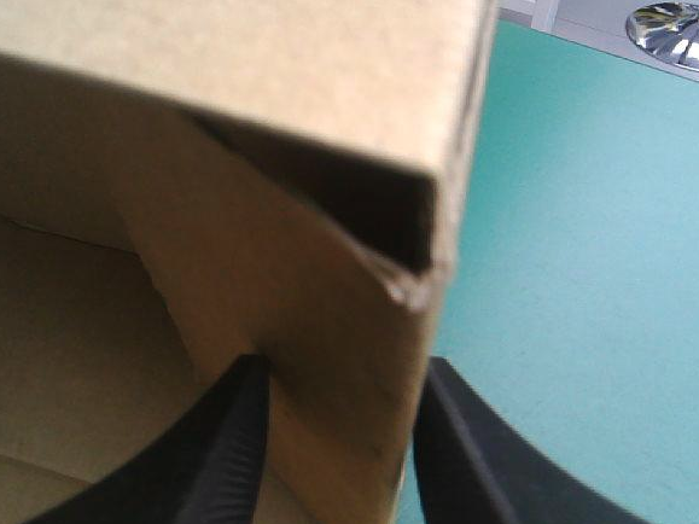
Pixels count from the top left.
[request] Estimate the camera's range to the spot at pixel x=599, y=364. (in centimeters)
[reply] 27.3 cm
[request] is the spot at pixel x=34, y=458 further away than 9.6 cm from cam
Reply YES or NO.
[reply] YES
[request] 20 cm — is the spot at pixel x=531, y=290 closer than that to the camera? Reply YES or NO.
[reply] NO
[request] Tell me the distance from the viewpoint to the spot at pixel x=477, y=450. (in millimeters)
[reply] 86 mm
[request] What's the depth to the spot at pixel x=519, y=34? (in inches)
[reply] 18.1 in
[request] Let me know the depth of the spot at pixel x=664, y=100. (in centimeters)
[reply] 40.6 cm
